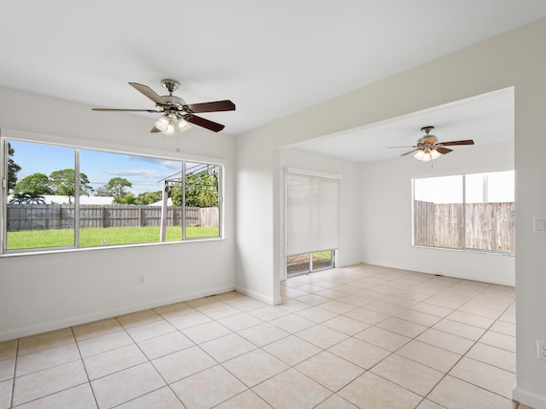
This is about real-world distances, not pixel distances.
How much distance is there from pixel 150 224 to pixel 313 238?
3275mm

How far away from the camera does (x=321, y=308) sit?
3839 millimetres

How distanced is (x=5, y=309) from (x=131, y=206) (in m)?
1.64

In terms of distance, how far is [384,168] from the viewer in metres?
6.72

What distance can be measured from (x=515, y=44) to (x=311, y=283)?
4310 millimetres

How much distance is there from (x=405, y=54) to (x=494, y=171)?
428cm

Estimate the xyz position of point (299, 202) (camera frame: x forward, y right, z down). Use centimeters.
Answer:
(561, 55, -4)

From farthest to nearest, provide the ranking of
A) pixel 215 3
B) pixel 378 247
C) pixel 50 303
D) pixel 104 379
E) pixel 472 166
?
pixel 378 247 > pixel 472 166 > pixel 50 303 > pixel 104 379 > pixel 215 3

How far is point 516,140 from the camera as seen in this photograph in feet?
6.65

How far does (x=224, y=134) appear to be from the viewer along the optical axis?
4577 millimetres

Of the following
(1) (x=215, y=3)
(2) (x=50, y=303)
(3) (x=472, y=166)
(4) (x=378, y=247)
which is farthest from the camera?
(4) (x=378, y=247)

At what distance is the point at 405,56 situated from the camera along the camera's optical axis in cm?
232

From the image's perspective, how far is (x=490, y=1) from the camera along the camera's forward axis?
1.72m

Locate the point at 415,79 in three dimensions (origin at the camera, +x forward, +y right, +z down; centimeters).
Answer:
(251, 129, -114)

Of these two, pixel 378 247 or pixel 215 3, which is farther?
pixel 378 247

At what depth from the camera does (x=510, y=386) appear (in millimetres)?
2154

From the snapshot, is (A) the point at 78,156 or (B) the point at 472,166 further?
(B) the point at 472,166

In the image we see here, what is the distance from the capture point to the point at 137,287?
12.1ft

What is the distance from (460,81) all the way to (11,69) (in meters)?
3.93

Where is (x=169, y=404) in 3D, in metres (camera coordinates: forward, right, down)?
(1.95, -0.73, 1.42)

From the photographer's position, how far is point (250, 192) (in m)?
4.39

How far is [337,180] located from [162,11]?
204 inches

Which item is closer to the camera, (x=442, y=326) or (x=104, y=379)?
(x=104, y=379)
